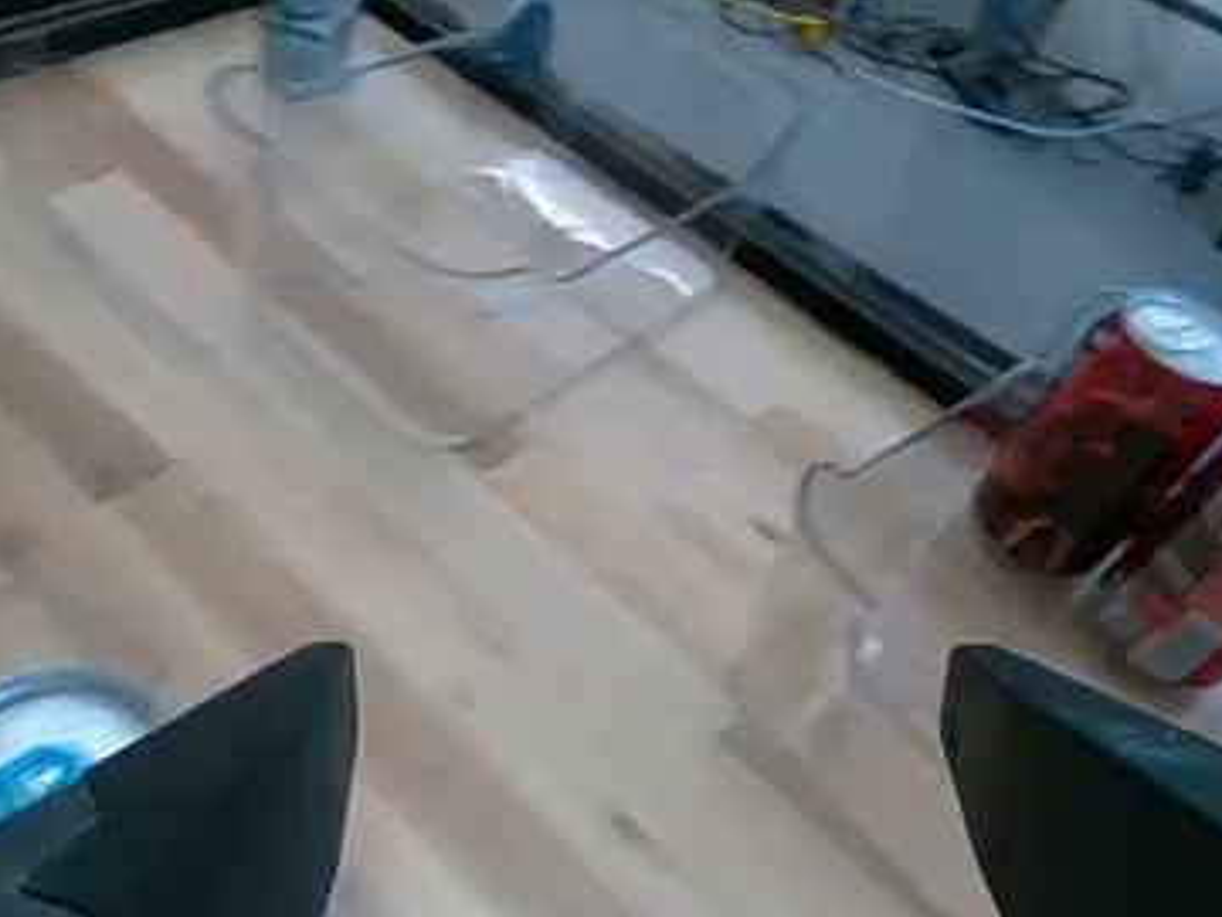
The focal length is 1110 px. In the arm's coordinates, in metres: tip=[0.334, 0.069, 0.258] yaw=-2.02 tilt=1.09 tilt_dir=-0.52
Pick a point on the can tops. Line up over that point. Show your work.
Can tops: pixel (25, 752)
Going straight down, the gripper lands: below the image
Gap right in the image ~ -0.102 m
Gap up in the image ~ 0.052 m
Image right, in the arm's axes = (cos(yaw), sin(yaw)) = (cos(-2.02), sin(-2.02)) = (-0.434, -0.901)
Image up, in the arm's axes = (-sin(yaw), cos(yaw)) = (0.901, -0.434)
Move = gap right * image right + gap up * image up = -0.102 * (-0.434, -0.901) + 0.052 * (0.901, -0.434) = (0.091, 0.069) m
New position = tip + move = (0.334, 0.069) + (0.091, 0.069) = (0.425, 0.138) m
Length of the move = sqrt(0.091**2 + 0.069**2) = 0.114 m
Lined up to begin with (within 0.02 m)? 0.114 >= 0.02, so no
